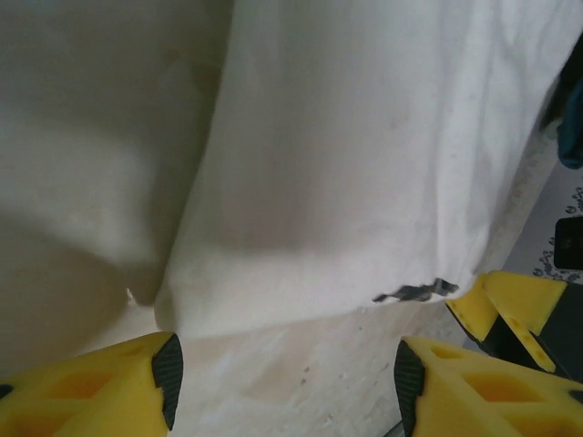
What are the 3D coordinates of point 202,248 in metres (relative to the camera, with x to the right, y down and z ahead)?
(-0.022, 0.007, 0.097)

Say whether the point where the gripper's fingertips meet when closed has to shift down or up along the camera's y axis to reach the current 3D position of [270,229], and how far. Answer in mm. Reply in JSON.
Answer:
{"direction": "up", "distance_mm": 32}

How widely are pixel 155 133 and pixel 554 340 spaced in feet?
0.76

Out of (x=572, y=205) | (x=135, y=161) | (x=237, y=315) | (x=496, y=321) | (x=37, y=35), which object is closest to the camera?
(x=37, y=35)

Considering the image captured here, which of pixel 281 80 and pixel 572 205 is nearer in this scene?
pixel 281 80

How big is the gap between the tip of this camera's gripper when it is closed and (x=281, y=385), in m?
0.10

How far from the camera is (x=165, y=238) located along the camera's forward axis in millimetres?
95

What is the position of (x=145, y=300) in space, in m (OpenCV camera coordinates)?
(-0.039, 0.022, 0.099)

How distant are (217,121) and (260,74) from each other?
1.6 cm

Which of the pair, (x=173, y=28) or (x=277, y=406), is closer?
(x=173, y=28)

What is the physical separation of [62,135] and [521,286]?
0.24 m

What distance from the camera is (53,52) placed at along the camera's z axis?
6.3 cm

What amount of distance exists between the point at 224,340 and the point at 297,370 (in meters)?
0.07

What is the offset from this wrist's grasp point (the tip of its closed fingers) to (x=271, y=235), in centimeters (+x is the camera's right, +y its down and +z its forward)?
(-0.5, -3.0, 0.9)

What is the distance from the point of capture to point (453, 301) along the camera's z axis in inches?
11.05

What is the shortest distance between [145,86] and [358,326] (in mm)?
189

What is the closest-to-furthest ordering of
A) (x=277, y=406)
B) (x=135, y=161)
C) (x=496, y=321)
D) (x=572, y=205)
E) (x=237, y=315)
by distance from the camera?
1. (x=135, y=161)
2. (x=237, y=315)
3. (x=277, y=406)
4. (x=496, y=321)
5. (x=572, y=205)

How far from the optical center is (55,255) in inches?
3.02

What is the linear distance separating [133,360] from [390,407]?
1.256 feet

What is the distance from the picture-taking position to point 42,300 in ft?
0.26

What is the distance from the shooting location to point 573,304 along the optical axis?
19.9 cm

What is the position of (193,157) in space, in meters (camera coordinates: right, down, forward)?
(-0.024, -0.016, 0.092)

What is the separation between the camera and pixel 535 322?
20.1 cm

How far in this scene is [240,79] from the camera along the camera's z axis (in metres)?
0.09

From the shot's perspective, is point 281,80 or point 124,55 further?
point 281,80

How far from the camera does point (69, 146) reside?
7.1 cm

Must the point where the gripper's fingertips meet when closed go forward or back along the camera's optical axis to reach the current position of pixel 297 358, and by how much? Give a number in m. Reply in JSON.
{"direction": "forward", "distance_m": 0.085}
